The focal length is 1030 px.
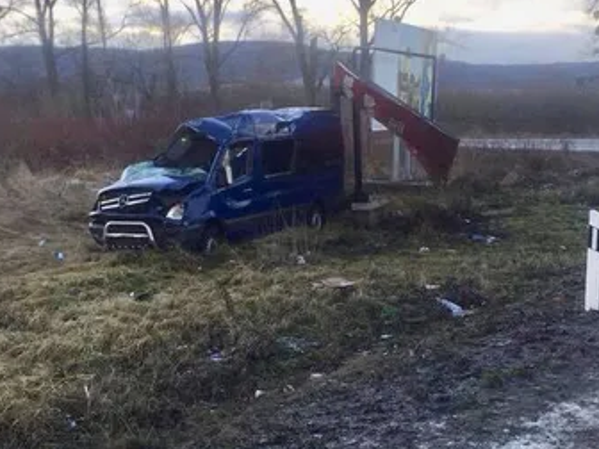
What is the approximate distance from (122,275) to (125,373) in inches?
186

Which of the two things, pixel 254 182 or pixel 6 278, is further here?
pixel 254 182

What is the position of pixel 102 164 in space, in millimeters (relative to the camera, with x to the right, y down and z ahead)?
(-5689, -1720, 29855)

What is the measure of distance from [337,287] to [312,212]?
6412 millimetres

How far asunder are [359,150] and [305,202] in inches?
91.6

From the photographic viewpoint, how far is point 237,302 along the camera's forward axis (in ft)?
34.8

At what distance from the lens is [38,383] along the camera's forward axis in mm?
7625

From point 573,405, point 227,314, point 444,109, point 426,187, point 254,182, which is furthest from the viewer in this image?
point 444,109

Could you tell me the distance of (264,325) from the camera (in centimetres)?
960

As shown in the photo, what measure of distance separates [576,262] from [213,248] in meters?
5.09

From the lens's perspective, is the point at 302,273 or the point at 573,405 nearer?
the point at 573,405

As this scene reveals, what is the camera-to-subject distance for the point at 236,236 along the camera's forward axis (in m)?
15.5

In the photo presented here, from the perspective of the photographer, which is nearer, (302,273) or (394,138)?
(302,273)

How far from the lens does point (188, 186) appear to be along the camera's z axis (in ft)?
48.3

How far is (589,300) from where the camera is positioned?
10115mm

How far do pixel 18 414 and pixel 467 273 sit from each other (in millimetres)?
6737

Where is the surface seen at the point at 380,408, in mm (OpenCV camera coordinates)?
(566, 1287, 7161)

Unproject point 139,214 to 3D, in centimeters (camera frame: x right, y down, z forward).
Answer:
(-225, -14, 1454)

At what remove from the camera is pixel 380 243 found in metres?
15.5

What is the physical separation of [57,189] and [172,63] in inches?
1414

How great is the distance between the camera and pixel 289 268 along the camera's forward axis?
13.1 meters

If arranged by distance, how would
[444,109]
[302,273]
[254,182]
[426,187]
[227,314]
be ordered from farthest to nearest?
[444,109]
[426,187]
[254,182]
[302,273]
[227,314]

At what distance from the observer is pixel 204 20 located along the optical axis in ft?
185
